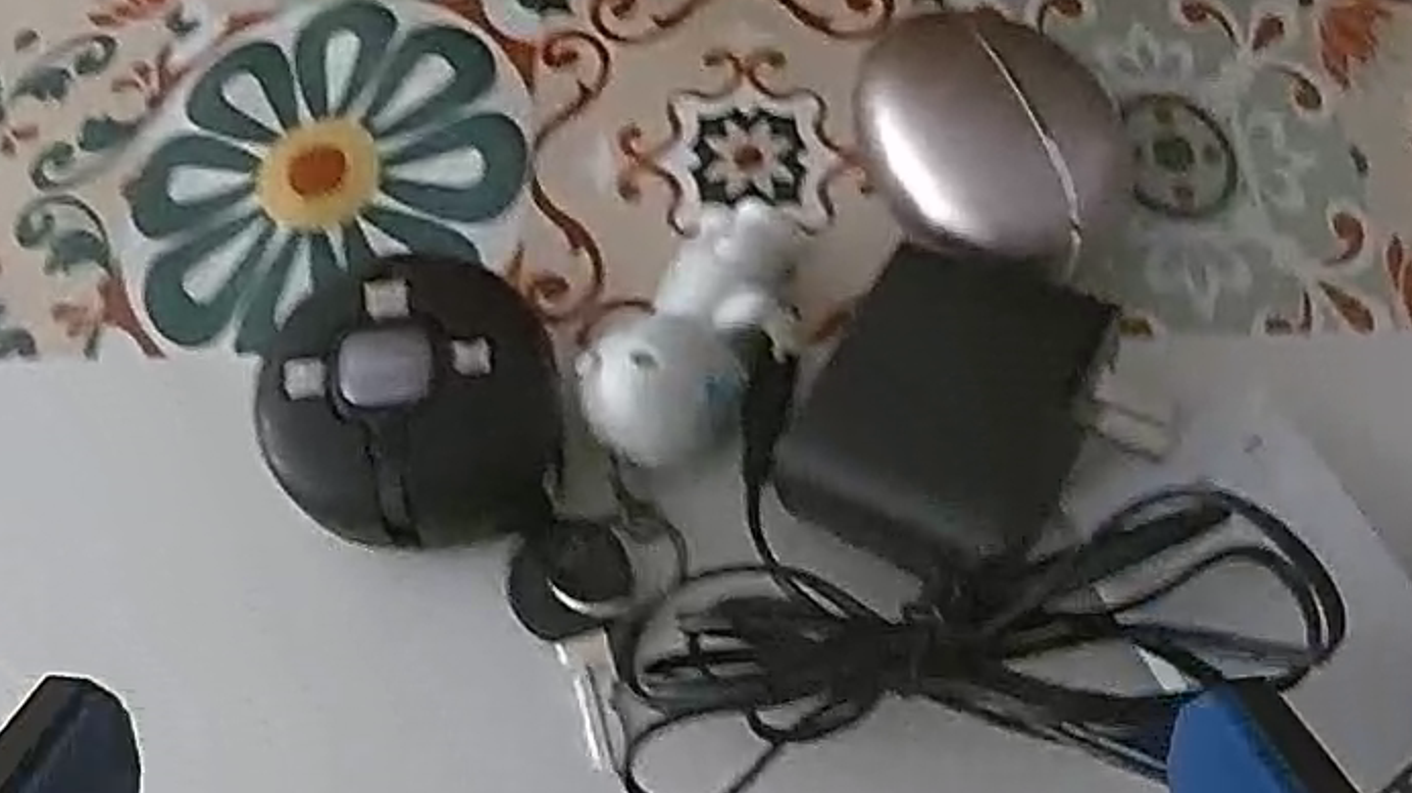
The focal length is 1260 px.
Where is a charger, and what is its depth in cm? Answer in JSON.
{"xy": [949, 420], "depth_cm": 19.6}
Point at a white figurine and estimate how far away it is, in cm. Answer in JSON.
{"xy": [694, 345], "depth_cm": 21.2}
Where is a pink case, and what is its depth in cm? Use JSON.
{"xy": [990, 135], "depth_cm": 22.2}
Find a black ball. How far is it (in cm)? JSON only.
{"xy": [409, 400], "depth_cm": 20.8}
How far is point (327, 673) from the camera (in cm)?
21.3
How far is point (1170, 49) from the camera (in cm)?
26.5
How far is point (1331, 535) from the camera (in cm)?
19.5
